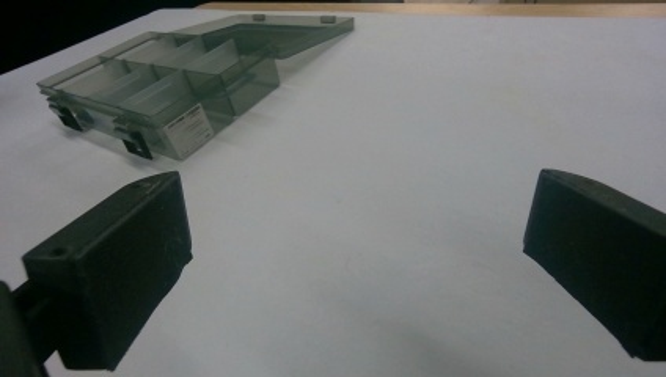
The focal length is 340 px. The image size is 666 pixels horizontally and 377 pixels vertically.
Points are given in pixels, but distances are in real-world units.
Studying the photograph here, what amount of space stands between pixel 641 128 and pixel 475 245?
13.9 cm

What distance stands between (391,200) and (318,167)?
0.192ft

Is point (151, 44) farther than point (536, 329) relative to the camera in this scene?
Yes

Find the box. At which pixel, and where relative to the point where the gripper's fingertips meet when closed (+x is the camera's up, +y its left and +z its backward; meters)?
(181, 77), offset (0.104, 0.138, -0.178)

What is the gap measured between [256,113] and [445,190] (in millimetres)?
177

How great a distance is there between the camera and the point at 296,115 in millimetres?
282

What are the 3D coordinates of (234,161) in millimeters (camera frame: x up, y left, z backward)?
(21, 71, -250)

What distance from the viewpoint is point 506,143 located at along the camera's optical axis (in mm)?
215

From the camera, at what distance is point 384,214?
19.0 cm

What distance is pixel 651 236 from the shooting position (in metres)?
0.061

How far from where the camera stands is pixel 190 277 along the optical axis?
180 mm

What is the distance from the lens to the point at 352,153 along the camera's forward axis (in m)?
0.234

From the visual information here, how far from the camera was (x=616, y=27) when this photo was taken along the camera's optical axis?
29.2 cm

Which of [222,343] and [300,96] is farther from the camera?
[300,96]

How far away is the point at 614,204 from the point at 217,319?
155 millimetres

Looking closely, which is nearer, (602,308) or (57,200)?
(602,308)

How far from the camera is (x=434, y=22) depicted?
0.371 m

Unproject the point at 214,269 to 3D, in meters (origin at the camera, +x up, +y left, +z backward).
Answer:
(-0.043, 0.063, -0.182)
